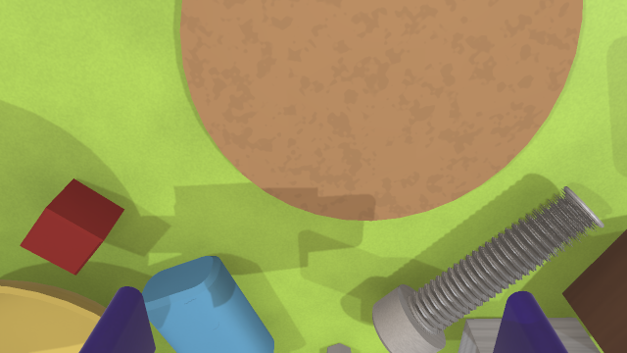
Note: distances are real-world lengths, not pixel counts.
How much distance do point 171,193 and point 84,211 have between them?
2.6 centimetres

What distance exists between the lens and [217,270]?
14.1 centimetres

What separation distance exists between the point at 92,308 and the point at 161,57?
0.083 metres

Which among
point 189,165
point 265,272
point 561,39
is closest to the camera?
point 561,39

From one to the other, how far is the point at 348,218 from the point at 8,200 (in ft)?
0.364

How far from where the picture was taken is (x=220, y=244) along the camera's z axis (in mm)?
149

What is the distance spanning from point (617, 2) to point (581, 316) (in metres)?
0.104

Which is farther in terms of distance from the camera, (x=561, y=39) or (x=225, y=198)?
(x=225, y=198)

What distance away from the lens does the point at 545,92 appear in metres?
0.119

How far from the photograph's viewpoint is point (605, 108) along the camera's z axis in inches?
4.94

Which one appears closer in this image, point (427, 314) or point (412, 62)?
point (412, 62)

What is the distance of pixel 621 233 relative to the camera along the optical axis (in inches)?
5.84

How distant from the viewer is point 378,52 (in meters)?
0.112

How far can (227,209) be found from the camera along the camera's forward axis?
0.141 metres

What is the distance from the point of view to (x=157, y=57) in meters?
0.116

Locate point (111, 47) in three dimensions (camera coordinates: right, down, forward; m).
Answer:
(-0.055, -0.035, 0.115)

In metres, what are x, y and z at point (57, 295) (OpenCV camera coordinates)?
(-0.080, 0.037, 0.133)
